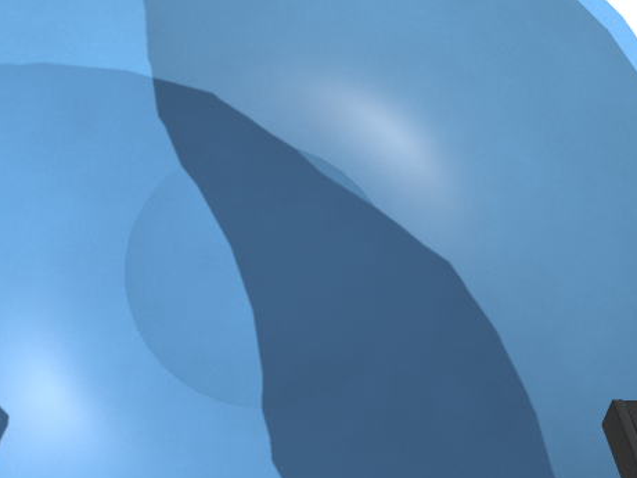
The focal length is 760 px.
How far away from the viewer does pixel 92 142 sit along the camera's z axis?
7.64 inches

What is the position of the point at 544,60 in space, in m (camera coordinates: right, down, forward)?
(0.044, -0.035, 0.149)

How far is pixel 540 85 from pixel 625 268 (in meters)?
0.042

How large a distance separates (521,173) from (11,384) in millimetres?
139

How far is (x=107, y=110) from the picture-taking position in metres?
0.190

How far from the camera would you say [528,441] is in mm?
184

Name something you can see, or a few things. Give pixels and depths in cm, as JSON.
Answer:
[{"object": "bowl", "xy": [276, 240], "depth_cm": 20.6}]

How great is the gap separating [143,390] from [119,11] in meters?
0.104

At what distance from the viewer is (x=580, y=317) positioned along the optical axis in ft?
0.570

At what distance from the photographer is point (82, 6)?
0.164m

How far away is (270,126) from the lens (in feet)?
0.651

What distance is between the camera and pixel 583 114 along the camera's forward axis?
0.494 ft

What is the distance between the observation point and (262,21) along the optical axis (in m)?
0.177

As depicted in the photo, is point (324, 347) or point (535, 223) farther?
point (324, 347)

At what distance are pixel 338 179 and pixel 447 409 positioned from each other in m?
0.067

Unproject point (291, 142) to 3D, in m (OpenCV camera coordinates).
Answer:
(-0.007, -0.026, 0.200)

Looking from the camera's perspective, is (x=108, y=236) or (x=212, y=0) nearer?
(x=212, y=0)
